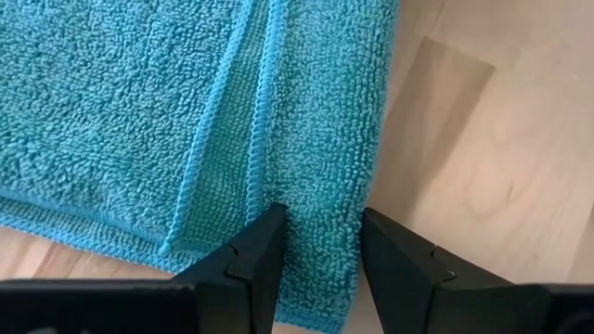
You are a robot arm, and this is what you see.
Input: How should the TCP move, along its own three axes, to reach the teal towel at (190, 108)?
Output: It's 0.052 m left, 0.038 m up and 0.019 m forward.
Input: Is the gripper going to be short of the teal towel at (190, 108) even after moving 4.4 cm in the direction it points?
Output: no
